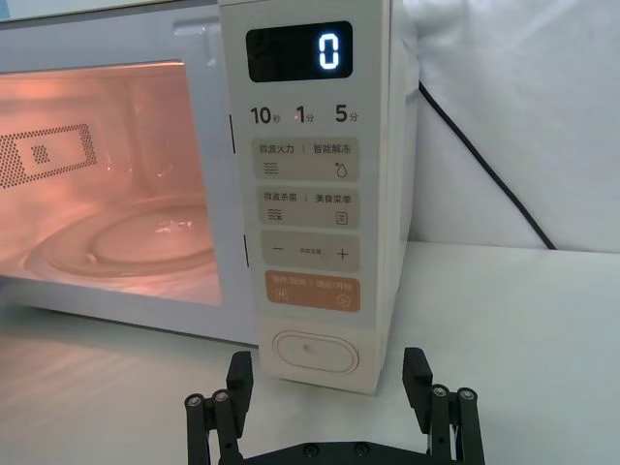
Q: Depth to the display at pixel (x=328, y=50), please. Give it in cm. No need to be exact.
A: 18
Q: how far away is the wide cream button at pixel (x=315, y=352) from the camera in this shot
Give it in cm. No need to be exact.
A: 25
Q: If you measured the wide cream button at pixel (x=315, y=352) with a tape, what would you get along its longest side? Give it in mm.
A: 58
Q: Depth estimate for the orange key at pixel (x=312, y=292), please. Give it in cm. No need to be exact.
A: 23
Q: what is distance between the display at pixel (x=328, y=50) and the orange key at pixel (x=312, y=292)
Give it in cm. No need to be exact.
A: 13
